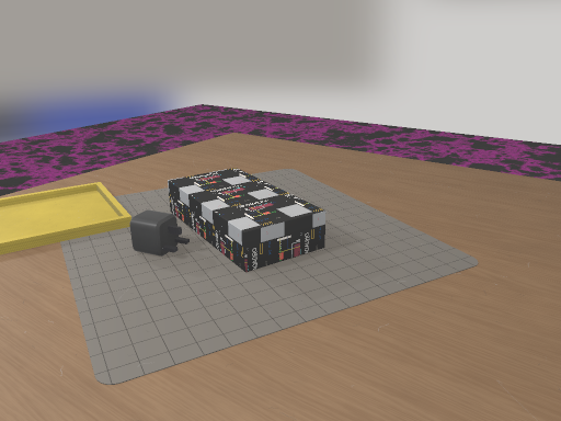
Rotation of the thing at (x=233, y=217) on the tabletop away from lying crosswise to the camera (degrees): 57 deg
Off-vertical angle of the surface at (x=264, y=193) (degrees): 90 deg
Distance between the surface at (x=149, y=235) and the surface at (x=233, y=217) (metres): 0.090 m
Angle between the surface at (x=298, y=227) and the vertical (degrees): 0 deg
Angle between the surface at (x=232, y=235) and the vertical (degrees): 0 deg
